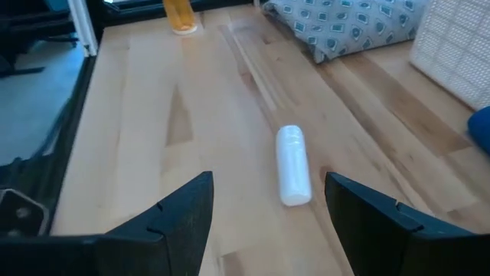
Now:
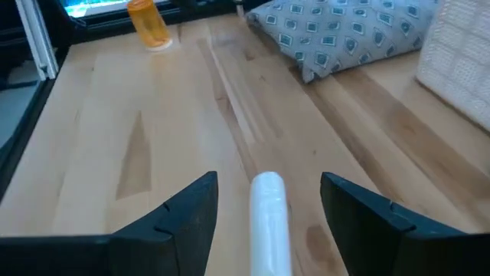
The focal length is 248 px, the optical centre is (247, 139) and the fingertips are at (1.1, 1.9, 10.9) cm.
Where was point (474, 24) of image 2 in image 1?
[455, 15]
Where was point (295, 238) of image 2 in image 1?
[313, 173]
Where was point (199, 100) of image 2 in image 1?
[226, 75]
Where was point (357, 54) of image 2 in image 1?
[361, 40]
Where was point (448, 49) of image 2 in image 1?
[435, 36]
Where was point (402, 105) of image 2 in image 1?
[398, 83]
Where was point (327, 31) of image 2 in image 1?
[336, 20]
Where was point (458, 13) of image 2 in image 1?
[444, 6]
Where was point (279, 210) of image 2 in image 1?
[300, 151]
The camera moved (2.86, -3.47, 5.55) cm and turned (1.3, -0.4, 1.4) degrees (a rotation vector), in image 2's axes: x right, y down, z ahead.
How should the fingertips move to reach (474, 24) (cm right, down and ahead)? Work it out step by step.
Match in image 1: (455, 15)
Lens distortion: small
With the camera's turn undone = (455, 15) rotated by (-1.3, 0.4, -1.4) degrees = (453, 16)
Parallax in x = 453 − 474 = -21 px
Pixels from centre = 453 − 247 = 206 px
Depth = (focal length × move right − pixels from centre × move ahead) ÷ parallax = (248 × 2.86 − 206 × 5.55) ÷ (-21) = (709.28 − 1143.3) ÷ (-21) = -434.02 ÷ (-21) = 20.7 cm
Right of the camera ≈ 19.1 cm
Down from the camera ≈ -9.7 cm
From the fingertips = (right, down, depth) − fingertips = (19.1, -9.7, 20.7) − (1.1, 1.9, 10.9) = (18.0, -11.6, 9.8) cm
Between the fingers? no
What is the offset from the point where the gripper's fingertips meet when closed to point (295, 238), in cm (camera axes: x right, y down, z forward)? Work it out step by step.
Match in image 1: (313, 173)
Lens distortion: small
With the camera's turn undone = (313, 173) rotated by (-1.3, 0.4, -1.4) degrees = (316, 177)
Parallax in y = 177 − 238 = -61 px
Pixels from centre = 177 − 139 = 38 px
Depth = (focal length × move down − pixels from centre × move ahead) ÷ parallax = (248 × (-3.47) − 38 × 5.55) ÷ (-61) = (-860.56 − 210.9) ÷ (-61) = -1071.46 ÷ (-61) = 17.6 cm
Right of the camera = (x − centre x) × depth ÷ focal length = (295 − 247) × 17.6 ÷ 248 = 3.4 cm
Down from the camera = (y − centre y) × depth ÷ focal length = (238 − 139) × 17.6 ÷ 248 = 7.0 cm
From the fingertips = (right, down, depth) − fingertips = (3.4, 7.0, 17.6) − (1.1, 1.9, 10.9) = (2.3, 5.1, 6.7) cm
Between the fingers? no
